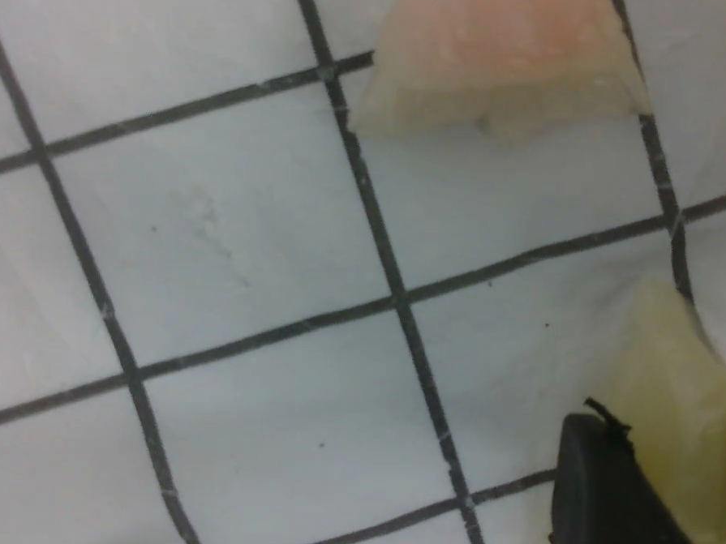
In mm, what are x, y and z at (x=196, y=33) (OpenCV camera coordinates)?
(-27, -39, 122)

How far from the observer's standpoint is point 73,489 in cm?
12.9

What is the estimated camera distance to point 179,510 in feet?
0.428

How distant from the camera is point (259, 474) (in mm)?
130

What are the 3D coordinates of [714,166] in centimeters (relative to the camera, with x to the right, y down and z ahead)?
(6.1, -1.8, 12.6)

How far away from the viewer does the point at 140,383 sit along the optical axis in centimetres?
12.8

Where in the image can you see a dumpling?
[686,416]

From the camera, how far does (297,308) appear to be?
0.127m

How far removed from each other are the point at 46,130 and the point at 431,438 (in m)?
0.083

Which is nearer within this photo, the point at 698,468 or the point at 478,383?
the point at 698,468

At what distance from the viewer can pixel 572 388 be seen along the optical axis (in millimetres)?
129

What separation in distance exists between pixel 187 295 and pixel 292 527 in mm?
45

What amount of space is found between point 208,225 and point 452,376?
1.95 inches

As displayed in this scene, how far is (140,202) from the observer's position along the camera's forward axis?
12.4 centimetres

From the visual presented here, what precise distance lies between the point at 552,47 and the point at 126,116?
7.1cm

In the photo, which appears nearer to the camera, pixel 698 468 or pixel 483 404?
pixel 698 468

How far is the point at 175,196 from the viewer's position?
0.408 ft
